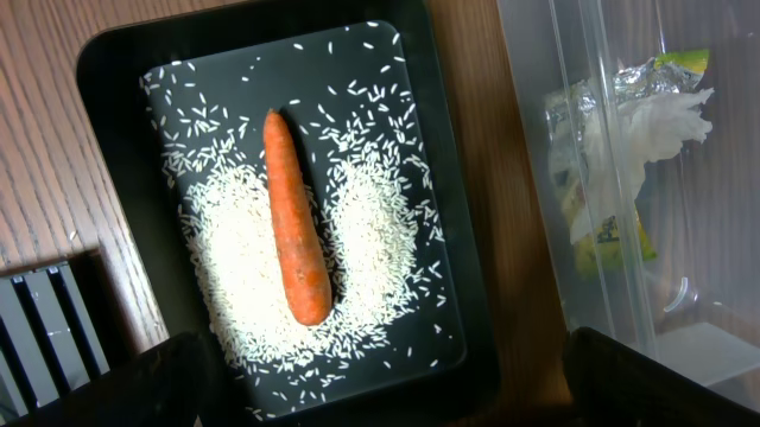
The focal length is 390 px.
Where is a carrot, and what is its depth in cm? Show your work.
Location: (299, 250)
Edges: (266, 121), (316, 324)
Apparent span = sqrt((316 - 266)^2 + (324 - 121)^2) = 209 px
True span: about 13.2 cm
Distance from the camera = focal length * true span / apparent span = 390 * 13.2 / 209 = 24.6 cm
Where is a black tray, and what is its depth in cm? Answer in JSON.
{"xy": [127, 51], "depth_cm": 21.4}
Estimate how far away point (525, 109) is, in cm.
26.4
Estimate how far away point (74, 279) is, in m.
0.232
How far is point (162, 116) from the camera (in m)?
0.237
